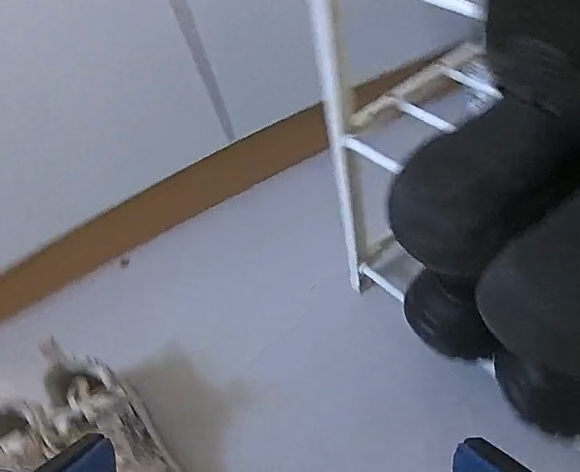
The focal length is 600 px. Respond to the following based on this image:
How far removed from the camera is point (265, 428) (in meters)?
0.60

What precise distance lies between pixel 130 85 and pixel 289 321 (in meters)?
0.33

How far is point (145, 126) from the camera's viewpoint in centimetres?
70.3

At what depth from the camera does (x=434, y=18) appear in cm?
75.5

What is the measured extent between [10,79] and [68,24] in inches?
3.50

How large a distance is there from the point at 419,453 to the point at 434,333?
12.5 centimetres

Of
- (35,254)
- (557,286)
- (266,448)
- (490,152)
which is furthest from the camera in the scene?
(35,254)

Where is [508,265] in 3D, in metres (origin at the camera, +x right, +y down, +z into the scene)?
(0.127, 0.015, 0.331)

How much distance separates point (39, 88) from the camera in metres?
0.62

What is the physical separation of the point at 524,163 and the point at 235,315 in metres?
0.43

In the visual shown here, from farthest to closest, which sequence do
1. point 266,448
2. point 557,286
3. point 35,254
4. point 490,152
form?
1. point 35,254
2. point 266,448
3. point 490,152
4. point 557,286

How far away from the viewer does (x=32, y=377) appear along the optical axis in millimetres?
720

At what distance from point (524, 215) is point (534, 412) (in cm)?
18.0

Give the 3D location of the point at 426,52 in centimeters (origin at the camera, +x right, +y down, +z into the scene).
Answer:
(18.7, -25.8, 78.9)

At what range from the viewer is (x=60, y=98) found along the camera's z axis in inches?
25.14

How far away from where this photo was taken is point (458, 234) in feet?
1.23

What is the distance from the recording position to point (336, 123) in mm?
524

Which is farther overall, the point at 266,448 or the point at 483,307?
the point at 266,448

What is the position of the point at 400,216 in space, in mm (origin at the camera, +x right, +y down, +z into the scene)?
(77, -14, 413)

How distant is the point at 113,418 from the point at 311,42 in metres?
0.49

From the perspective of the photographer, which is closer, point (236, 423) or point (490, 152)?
point (490, 152)

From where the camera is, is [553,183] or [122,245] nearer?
[553,183]

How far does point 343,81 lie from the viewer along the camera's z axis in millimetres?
500
